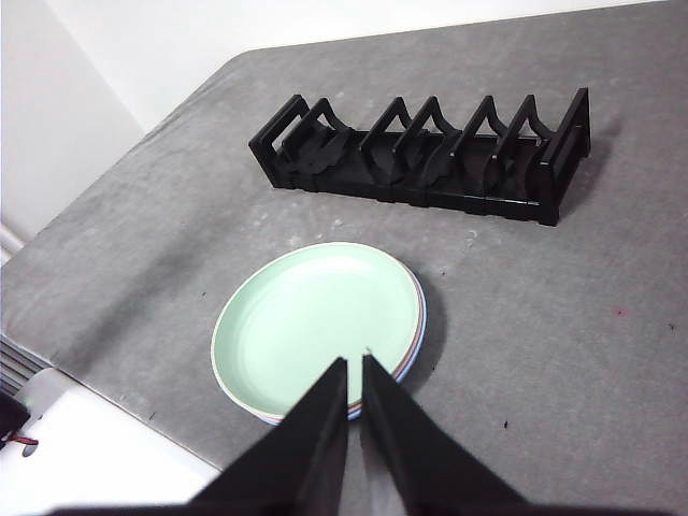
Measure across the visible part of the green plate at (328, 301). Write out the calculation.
Physical size ~ 19.9 cm
Edges: (234, 400), (395, 259)
Apparent size = sqrt((395 - 234)**2 + (400 - 259)**2) = 214 px
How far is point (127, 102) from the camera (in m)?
1.63
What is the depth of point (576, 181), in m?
0.51
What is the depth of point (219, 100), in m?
1.01
